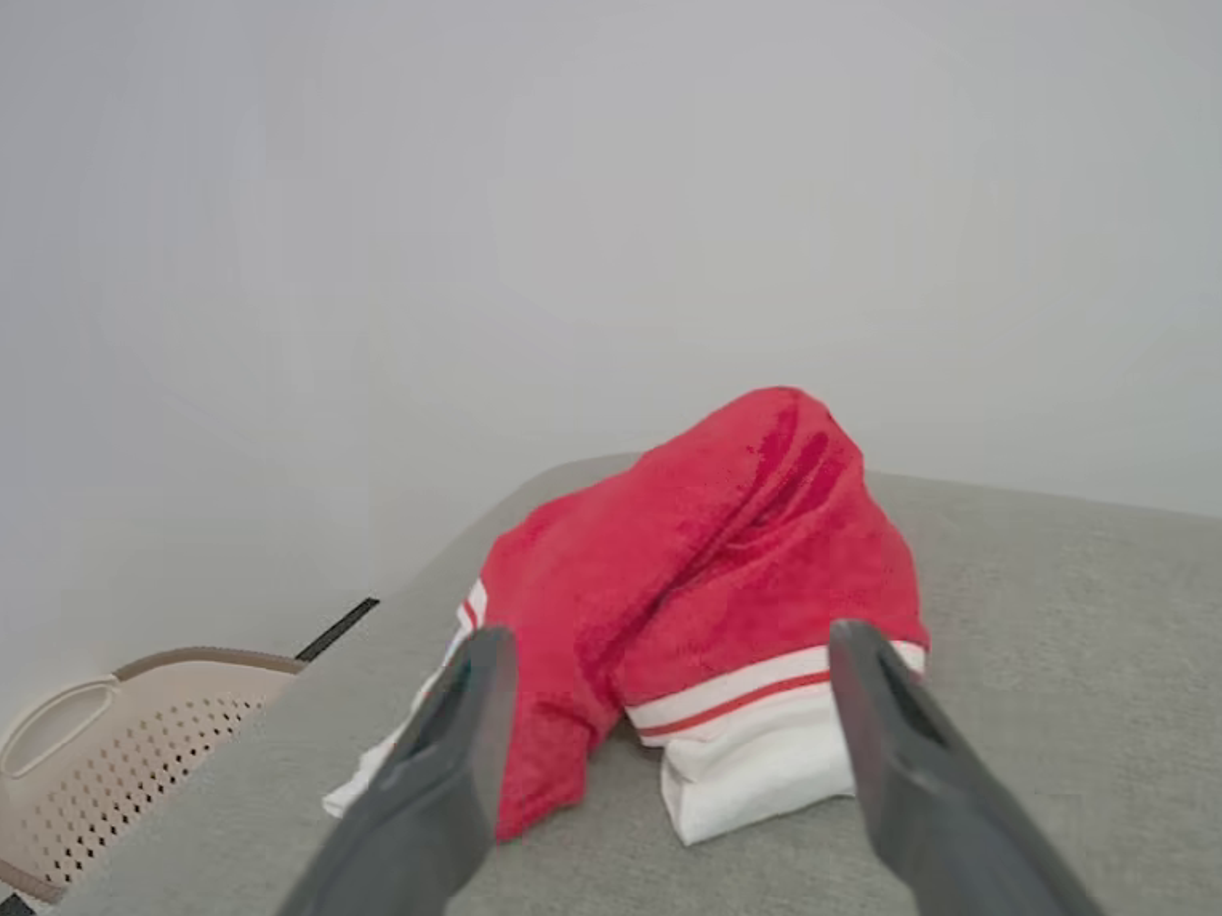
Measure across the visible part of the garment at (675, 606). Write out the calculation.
Physical size ≈ 13.0 cm
Endpoints: (631, 468), (745, 822)
Size in pixels = sqrt((745 - 631)^2 + (822 - 468)^2) = 372 px
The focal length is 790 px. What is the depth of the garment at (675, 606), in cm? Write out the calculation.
Distance from the camera = focal length * physical size / size in pixels = 790 * 13.0 / 372 = 27.6 cm
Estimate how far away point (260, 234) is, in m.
0.752
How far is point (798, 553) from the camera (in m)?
0.280
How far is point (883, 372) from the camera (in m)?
0.611
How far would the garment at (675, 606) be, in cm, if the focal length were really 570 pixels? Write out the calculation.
Distance from the camera = focal length * physical size / size in pixels = 570 * 13.0 / 372 = 19.9 cm
